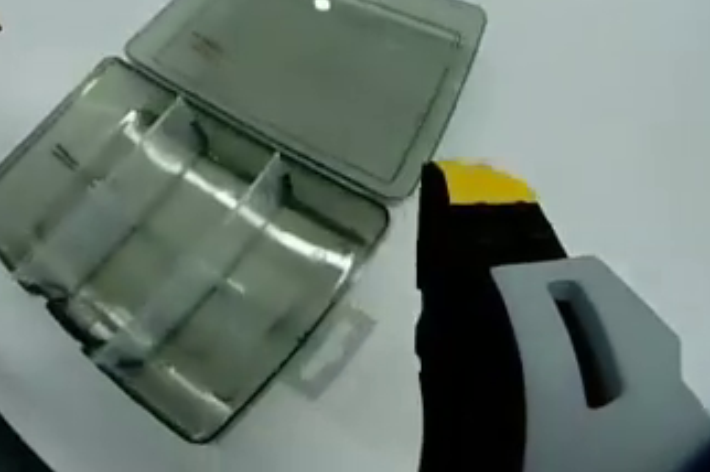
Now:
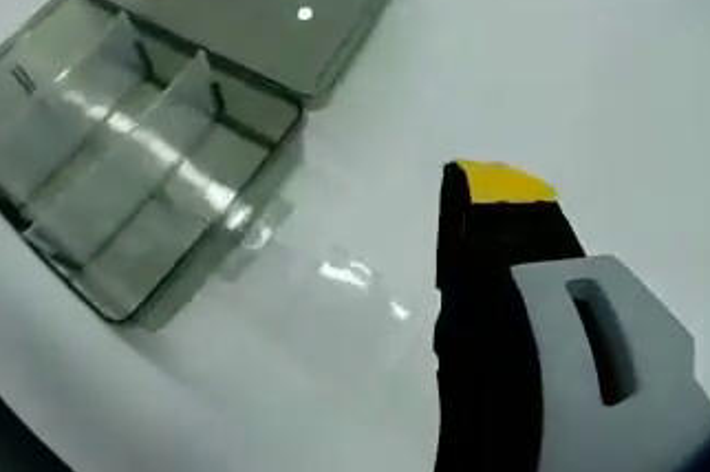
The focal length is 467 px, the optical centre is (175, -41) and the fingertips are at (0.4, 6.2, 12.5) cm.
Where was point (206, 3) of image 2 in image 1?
[268, 70]
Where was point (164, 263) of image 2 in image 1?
[245, 383]
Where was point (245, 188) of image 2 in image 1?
[331, 304]
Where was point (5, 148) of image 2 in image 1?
[56, 246]
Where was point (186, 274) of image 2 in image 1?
[269, 394]
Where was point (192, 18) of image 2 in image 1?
[255, 93]
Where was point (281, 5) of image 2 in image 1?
[350, 71]
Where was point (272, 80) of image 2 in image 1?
[353, 180]
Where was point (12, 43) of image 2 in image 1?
[51, 121]
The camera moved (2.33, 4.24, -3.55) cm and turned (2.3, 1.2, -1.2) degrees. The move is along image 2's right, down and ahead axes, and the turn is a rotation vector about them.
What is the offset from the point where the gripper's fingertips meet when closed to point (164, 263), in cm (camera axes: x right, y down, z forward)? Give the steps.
Match in image 1: (245, 383)
Lens distortion: too large to triangulate
Depth: about 17.7 cm
Right of the camera: about -0.5 cm
Down from the camera: about 13.6 cm
From the fingertips = (right, down, depth) - fingertips = (-0.5, 13.6, 17.7) - (0.4, 6.2, 12.5) = (-0.9, 7.4, 5.2) cm
Would closing now pinch that exact spot? no
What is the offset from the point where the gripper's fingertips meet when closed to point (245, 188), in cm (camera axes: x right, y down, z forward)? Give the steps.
Match in image 1: (331, 304)
Lens distortion: too large to triangulate
Depth: about 15.3 cm
Right of the camera: about 2.5 cm
Down from the camera: about 8.3 cm
From the fingertips = (right, down, depth) - fingertips = (2.5, 8.3, 15.3) - (0.4, 6.2, 12.5) = (2.1, 2.1, 2.8) cm
Would closing now pinch that exact spot? no
